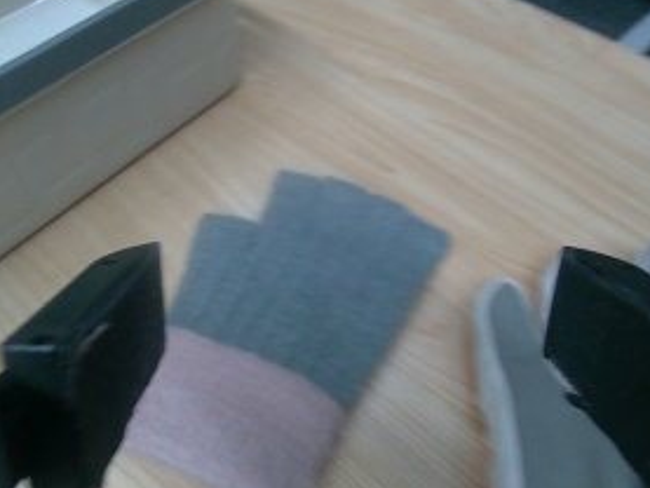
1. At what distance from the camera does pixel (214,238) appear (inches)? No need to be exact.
10 inches
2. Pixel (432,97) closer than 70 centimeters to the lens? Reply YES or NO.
YES
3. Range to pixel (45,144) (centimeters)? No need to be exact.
22 centimeters
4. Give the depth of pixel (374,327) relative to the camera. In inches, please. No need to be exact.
9 inches
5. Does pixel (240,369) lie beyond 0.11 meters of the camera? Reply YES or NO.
YES
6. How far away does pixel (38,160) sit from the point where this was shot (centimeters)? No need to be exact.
22 centimeters
